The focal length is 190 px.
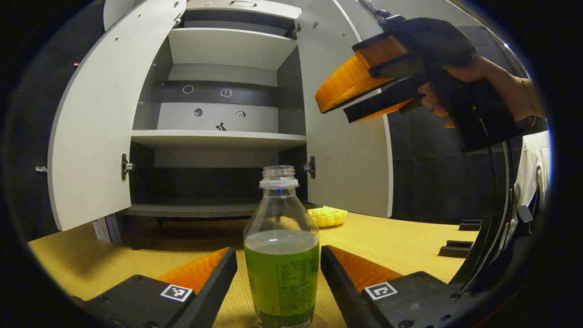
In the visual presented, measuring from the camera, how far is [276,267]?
10.6 cm

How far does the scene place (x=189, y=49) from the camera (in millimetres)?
515

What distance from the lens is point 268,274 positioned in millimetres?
107

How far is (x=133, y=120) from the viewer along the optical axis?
323 mm

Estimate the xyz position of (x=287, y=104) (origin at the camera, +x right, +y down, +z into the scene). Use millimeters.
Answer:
(-14, -261, 674)

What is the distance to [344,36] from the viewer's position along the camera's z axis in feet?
1.053

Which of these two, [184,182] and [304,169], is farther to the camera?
[184,182]

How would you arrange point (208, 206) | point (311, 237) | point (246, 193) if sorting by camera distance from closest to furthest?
point (311, 237), point (208, 206), point (246, 193)

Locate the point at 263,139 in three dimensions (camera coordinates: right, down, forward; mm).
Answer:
(-72, -74, 472)

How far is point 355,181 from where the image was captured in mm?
348

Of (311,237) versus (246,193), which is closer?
(311,237)

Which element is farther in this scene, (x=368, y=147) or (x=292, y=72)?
(x=292, y=72)

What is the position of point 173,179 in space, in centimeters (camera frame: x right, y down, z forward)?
(-44.3, 6.9, 58.1)

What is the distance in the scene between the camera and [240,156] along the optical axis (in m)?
0.682

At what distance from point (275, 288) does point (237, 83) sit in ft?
2.696

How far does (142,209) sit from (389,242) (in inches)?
26.55

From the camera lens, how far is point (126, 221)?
30.7 cm

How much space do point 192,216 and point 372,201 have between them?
0.391 meters

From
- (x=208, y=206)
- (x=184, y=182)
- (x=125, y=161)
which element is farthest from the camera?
(x=184, y=182)

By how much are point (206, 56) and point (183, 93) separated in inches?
8.37

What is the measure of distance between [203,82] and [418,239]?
1.037 metres

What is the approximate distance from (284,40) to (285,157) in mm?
524

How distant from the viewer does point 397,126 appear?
0.971 m
